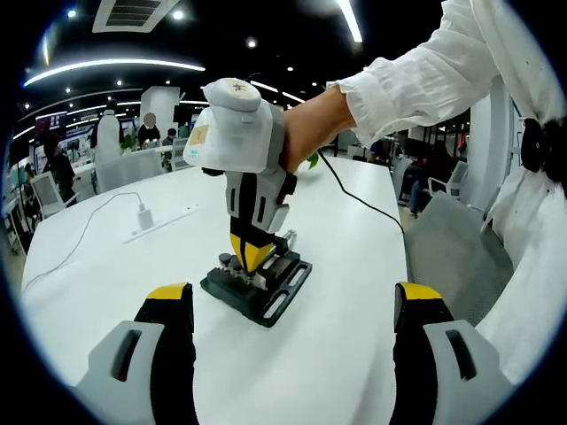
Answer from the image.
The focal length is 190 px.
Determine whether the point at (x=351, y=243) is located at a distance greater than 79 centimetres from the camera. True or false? False
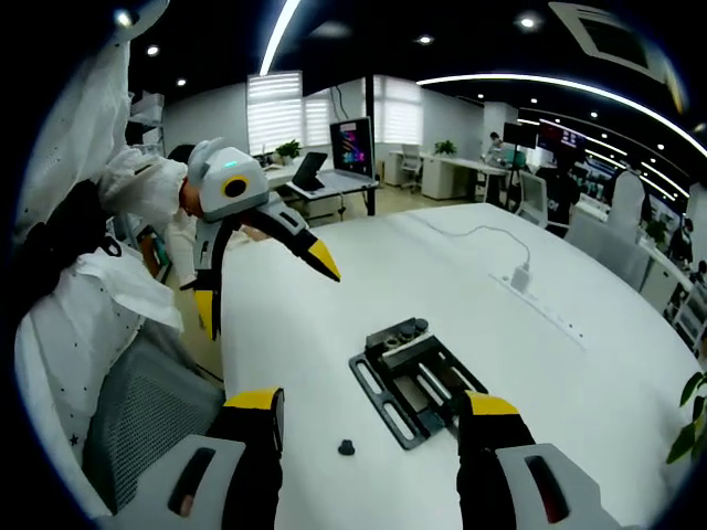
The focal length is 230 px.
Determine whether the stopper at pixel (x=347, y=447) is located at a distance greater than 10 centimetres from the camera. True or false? True
